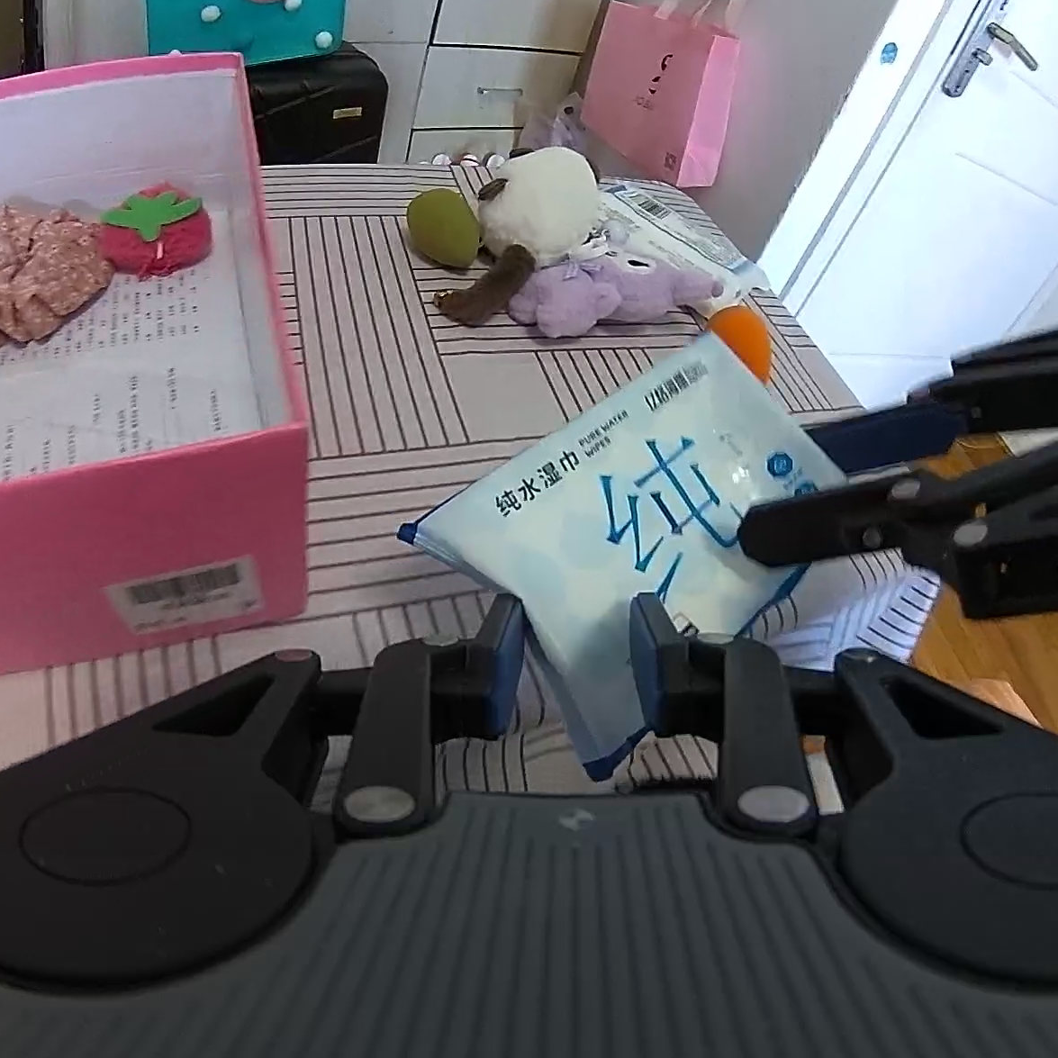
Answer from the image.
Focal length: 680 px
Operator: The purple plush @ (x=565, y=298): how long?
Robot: I'd say 4.6 in.
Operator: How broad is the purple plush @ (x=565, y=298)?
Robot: Probably around 1.7 in.
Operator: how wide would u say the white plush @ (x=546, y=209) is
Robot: 2.9 in or so.
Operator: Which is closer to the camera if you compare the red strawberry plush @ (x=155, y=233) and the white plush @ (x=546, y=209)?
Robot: The red strawberry plush, I think.
